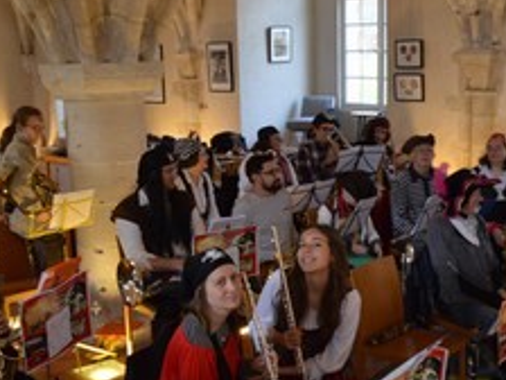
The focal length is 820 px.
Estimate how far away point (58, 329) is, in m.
4.07
